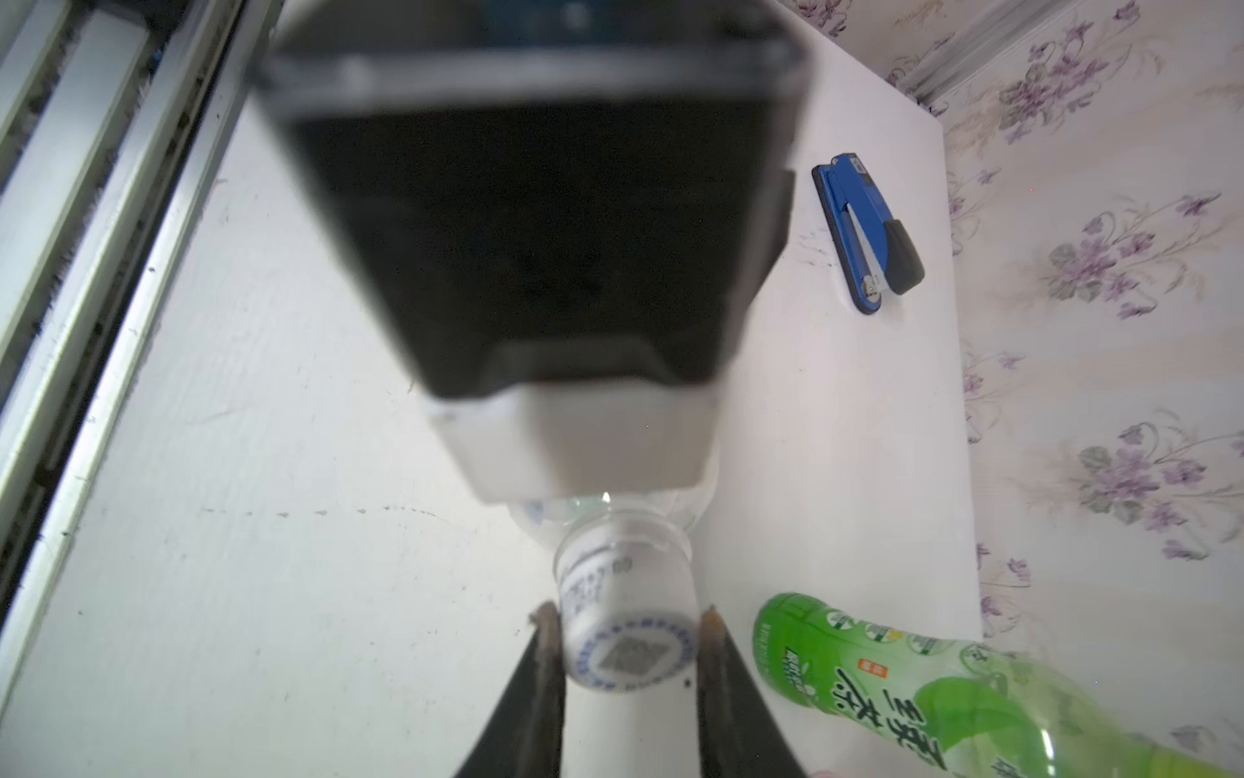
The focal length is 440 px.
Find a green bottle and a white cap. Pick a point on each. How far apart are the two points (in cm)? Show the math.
Green bottle: pixel (982, 711), depth ≈ 20.3 cm
White cap: pixel (628, 603), depth ≈ 8.8 cm
Gap in the image plane ≈ 19.4 cm
Depth gap = 20.3 - 8.8 = 11.5 cm
Straight-line distance = √(gap in the image plane² + depth gap²) = √(19.4² + 11.5²) = 22.6 cm
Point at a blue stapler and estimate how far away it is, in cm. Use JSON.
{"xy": [878, 260], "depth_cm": 43.6}
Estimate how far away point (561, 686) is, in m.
0.084
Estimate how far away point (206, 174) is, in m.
0.239
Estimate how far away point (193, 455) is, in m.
0.215
